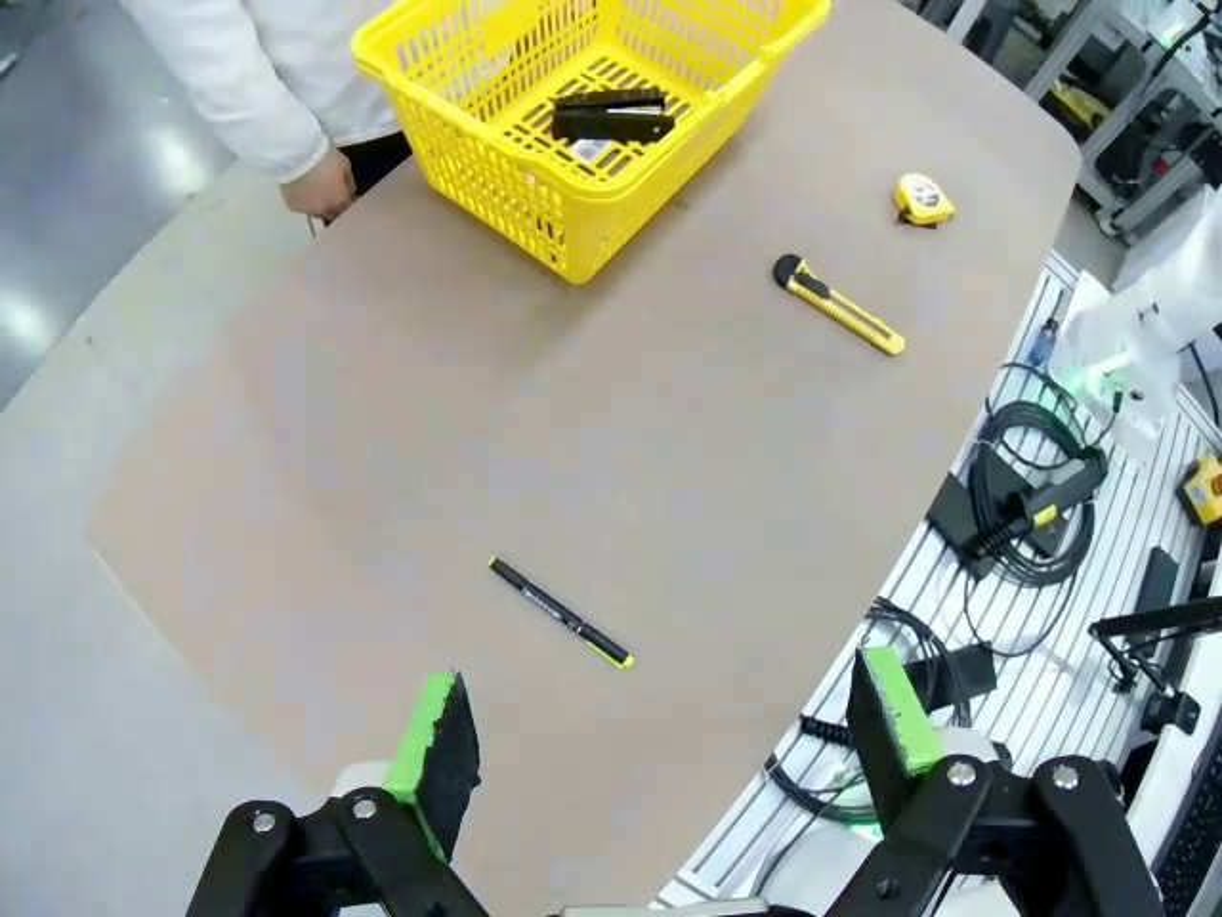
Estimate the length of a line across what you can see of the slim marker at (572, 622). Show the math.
Physical size: about 13.5 cm
Edges: (489, 560), (630, 666)
Size in the image = sqrt((630 - 489)^2 + (666 - 560)^2) = 176 px
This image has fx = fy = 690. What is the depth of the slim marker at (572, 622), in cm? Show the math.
Depth = focal length * physical size / size in the image = 690 * 13.5 / 176 = 52.9 cm
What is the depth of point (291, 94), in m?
0.58
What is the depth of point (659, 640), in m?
0.53
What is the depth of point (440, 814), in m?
0.11
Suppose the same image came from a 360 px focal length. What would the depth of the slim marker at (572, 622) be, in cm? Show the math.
Depth = focal length * physical size / size in the image = 360 * 13.5 / 176 = 27.6 cm
